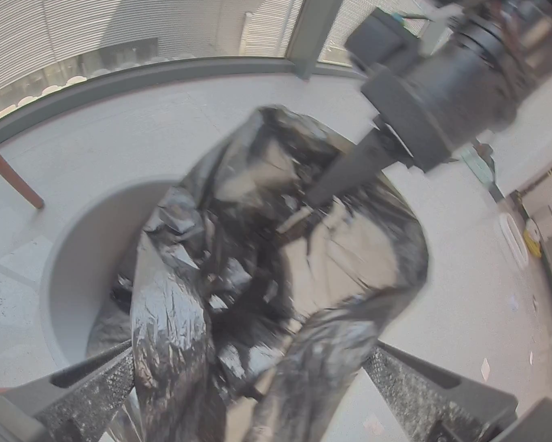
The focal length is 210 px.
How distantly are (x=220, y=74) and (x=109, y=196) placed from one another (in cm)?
86.2

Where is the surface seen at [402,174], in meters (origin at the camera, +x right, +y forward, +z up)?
(0.536, 0.822, 0.201)

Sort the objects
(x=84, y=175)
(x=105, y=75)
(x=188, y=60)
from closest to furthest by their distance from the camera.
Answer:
(x=84, y=175)
(x=105, y=75)
(x=188, y=60)

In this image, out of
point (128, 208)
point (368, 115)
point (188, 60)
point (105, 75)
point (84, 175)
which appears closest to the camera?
point (128, 208)

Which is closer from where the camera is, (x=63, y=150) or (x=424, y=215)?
(x=63, y=150)

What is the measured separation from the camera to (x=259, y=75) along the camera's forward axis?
35.25 inches

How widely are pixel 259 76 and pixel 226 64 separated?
17.4cm

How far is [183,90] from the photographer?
0.681 metres

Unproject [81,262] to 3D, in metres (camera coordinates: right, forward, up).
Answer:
(-0.194, 0.155, -0.039)

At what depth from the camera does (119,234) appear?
7.80 inches

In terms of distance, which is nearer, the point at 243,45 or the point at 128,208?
the point at 128,208

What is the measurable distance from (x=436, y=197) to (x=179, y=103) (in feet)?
3.653

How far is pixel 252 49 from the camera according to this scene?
0.855 metres

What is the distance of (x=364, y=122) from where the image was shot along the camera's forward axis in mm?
961

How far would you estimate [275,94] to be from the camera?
0.838 meters

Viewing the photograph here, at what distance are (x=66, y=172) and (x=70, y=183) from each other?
5.0 centimetres

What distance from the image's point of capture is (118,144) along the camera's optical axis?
478 millimetres

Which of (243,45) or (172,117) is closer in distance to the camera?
(172,117)

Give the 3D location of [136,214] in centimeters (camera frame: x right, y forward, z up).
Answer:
(-15.7, 20.8, 0.9)

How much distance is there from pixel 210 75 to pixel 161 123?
1.249 ft

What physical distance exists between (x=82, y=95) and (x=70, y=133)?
163 millimetres

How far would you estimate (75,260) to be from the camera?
14.7 centimetres

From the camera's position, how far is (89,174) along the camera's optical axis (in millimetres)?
407
